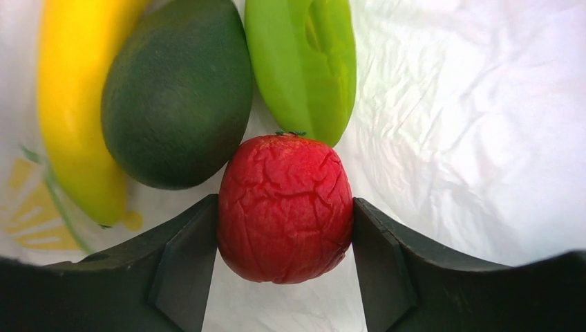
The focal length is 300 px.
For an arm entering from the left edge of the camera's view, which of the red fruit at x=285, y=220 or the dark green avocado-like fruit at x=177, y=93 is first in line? the dark green avocado-like fruit
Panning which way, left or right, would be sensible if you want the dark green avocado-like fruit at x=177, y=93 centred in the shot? left
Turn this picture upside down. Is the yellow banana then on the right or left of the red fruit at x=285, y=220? right
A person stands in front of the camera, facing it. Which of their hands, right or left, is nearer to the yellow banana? right
